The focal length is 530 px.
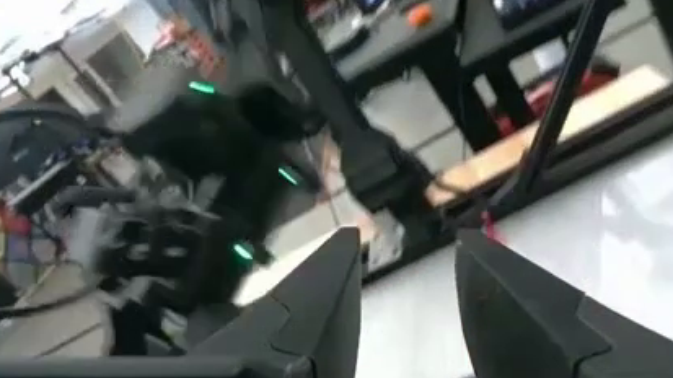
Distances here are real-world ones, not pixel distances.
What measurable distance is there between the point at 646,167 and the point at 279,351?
0.593 m

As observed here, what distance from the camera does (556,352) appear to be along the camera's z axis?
62 mm

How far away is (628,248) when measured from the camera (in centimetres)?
48.1

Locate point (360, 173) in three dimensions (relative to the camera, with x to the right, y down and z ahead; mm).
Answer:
(29, -19, 609)

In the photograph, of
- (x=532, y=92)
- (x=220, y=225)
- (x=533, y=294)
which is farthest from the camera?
(x=532, y=92)

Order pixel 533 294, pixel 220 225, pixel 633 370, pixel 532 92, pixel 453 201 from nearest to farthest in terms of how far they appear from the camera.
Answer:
pixel 633 370
pixel 533 294
pixel 220 225
pixel 453 201
pixel 532 92

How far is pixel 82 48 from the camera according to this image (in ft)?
16.229

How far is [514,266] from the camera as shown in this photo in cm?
8.5

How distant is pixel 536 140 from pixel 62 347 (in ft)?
12.476

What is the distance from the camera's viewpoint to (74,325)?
383.5cm

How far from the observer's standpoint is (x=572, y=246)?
526 millimetres

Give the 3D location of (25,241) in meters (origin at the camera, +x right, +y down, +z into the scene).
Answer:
(-2.784, 0.468, 4.874)

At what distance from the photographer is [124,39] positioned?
510.1 cm

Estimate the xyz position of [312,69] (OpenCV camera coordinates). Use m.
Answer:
(-0.026, -0.133, 0.580)

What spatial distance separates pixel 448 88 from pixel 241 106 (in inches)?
27.69

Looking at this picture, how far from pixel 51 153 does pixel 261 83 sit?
4040 millimetres

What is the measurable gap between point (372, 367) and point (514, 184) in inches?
10.24

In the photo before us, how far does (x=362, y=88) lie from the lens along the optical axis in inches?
39.98

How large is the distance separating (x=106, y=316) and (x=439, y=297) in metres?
0.368

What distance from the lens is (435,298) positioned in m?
0.594

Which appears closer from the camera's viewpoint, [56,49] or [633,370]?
[633,370]

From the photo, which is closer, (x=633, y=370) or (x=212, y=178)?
(x=633, y=370)

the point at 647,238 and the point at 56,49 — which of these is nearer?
the point at 647,238
